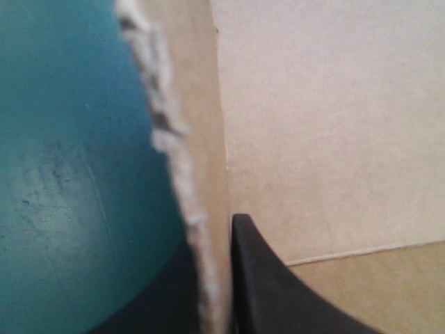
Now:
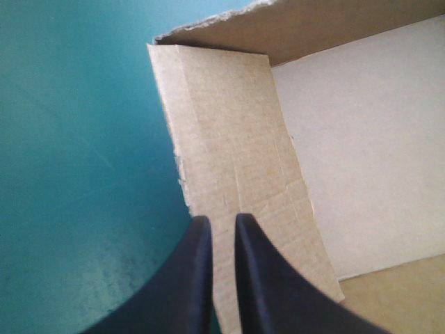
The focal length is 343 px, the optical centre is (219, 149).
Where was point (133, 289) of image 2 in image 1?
[57, 178]
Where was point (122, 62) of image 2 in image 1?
out of view
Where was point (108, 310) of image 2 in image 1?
[25, 201]
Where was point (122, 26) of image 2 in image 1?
out of view
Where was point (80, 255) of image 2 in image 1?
out of view
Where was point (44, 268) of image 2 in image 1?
out of view
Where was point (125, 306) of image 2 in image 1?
on the gripper
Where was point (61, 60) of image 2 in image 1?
out of view
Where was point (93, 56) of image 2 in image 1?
out of view
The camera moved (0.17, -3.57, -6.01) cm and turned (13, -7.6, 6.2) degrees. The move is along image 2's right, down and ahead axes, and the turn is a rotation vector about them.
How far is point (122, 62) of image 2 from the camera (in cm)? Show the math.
Same point in image 1: out of view, so can't triangulate
Depth ≈ 30.4 cm
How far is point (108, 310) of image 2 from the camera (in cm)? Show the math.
Same point in image 1: (25, 201)
Lens distortion: small
With the camera's turn undone = (25, 201) rotated by (-13, 7.6, -6.2) degrees = (81, 298)
Parallax in x = 81 - 108 = -27 px
Pixels from centre = 81 - 219 = -138 px
Depth = (focal length · move right - pixels from centre · move ahead) / parallax = (343 · 0.17 - (-138) · (-6.01)) / (-27) = (58.31 - 829.38) / (-27) = -771.07 / (-27) = 28.6 cm
